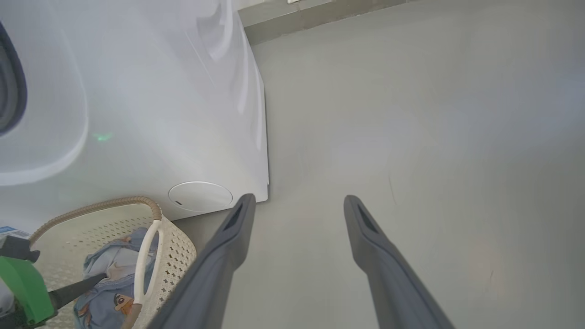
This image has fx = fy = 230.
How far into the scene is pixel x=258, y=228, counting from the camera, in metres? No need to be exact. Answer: The depth of pixel x=258, y=228 is 0.41 metres.
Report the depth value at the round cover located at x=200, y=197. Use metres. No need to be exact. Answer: The z-distance from the camera to the round cover located at x=200, y=197 is 0.39 metres.
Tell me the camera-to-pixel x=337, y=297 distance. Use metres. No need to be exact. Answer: From the lens, pixel x=337, y=297 is about 0.32 metres away.
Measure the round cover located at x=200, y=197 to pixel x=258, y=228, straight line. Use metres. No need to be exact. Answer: From the round cover located at x=200, y=197 to pixel x=258, y=228 it is 0.12 metres.
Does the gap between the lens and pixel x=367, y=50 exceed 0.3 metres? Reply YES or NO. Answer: YES
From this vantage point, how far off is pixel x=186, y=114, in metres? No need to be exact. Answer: Pixel x=186, y=114 lies at roughly 0.25 metres from the camera.
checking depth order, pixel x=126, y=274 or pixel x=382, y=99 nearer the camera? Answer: Checking pixel x=126, y=274 against pixel x=382, y=99, the one with less depth is pixel x=126, y=274.
